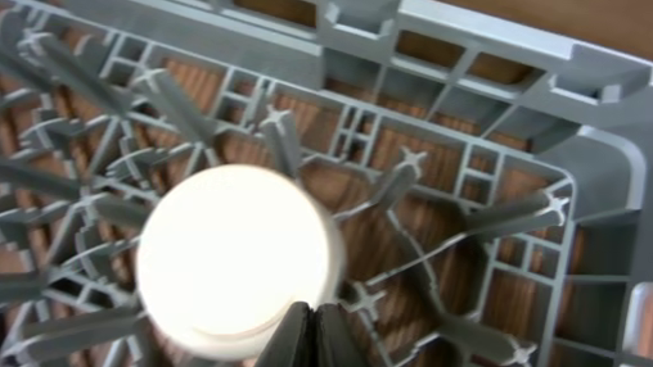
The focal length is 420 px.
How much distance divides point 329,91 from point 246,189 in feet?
0.39

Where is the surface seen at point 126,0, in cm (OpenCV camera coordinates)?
(-10.3, -9.4, 20.7)

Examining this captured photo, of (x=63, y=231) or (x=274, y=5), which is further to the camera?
(x=63, y=231)

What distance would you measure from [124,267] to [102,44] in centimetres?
13.3

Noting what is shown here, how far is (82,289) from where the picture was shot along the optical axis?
0.21 m

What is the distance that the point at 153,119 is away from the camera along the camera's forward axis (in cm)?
23.3

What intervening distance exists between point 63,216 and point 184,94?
110 mm

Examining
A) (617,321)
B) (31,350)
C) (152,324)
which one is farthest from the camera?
(152,324)

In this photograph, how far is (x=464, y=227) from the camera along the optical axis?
221mm

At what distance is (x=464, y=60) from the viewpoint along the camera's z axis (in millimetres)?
175

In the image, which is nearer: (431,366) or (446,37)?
(446,37)

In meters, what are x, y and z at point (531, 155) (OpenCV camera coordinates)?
(0.114, -0.016, 0.235)

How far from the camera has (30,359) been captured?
0.442ft

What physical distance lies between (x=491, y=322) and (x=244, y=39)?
194 mm

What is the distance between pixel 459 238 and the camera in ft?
0.72

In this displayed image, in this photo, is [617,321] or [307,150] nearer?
[617,321]

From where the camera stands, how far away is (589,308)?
0.663ft

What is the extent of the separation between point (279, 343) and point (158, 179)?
0.18 m

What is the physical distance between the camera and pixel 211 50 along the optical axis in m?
0.23

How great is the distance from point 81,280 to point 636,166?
272 millimetres

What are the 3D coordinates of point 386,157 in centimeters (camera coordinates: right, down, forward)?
(3.4, -1.5, 24.2)

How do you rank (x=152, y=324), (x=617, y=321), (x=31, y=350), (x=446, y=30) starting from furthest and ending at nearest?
(x=152, y=324) → (x=617, y=321) → (x=446, y=30) → (x=31, y=350)

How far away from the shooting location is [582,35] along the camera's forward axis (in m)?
0.16
